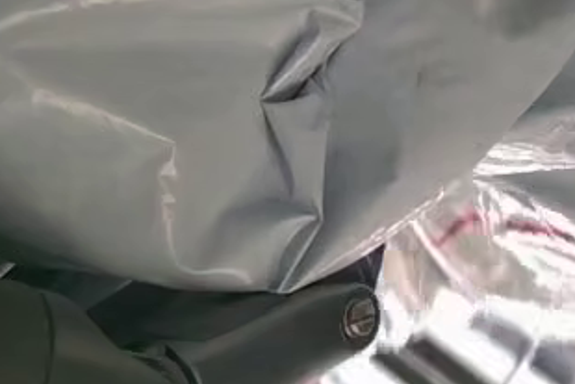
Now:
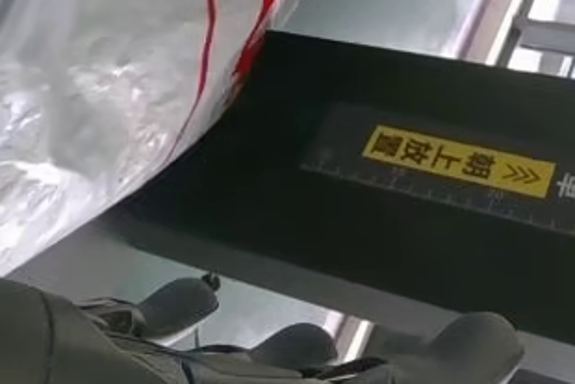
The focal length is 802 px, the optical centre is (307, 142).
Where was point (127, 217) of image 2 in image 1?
hidden
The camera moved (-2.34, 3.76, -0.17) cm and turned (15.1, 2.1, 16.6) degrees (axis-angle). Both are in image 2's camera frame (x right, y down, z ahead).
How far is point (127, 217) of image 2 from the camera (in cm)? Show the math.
Match in image 1: hidden, so can't triangulate
Depth ≈ 41.7 cm
